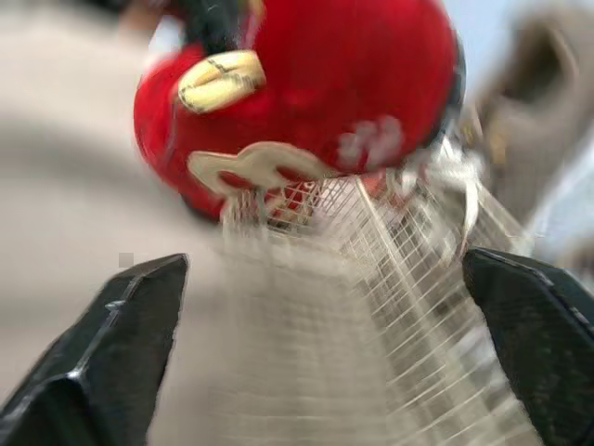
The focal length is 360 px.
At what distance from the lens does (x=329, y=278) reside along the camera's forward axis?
0.369 meters

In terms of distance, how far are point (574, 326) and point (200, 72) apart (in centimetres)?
11.9

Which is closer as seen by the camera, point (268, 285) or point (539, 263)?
point (539, 263)

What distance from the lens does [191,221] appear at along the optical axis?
0.359 metres

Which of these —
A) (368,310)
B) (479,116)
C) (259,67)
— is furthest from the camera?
(368,310)

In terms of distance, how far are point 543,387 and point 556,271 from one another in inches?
0.91

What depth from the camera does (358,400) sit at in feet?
0.915

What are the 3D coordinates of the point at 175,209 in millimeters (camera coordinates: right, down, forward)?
(-119, -16, 361)

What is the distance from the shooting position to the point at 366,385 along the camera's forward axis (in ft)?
0.961

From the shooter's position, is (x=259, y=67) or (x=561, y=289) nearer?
(x=561, y=289)

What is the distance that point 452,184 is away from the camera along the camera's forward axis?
0.889ft

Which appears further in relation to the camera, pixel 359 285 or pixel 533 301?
pixel 359 285

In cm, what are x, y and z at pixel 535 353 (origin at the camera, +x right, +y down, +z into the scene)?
(4.8, 2.5, 7.0)

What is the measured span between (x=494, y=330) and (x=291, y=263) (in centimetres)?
28.2

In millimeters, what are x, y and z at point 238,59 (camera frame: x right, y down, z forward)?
(-18, -51, 110)

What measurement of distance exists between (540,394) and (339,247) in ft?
1.037

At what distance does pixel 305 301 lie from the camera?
336mm

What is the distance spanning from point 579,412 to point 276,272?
299 mm

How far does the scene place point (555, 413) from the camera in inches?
2.60

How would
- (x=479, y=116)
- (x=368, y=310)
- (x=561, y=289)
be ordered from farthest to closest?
(x=368, y=310) > (x=479, y=116) > (x=561, y=289)

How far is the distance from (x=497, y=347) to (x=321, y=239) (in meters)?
0.297

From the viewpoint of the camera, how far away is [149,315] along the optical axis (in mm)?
75

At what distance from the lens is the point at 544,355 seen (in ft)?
0.223
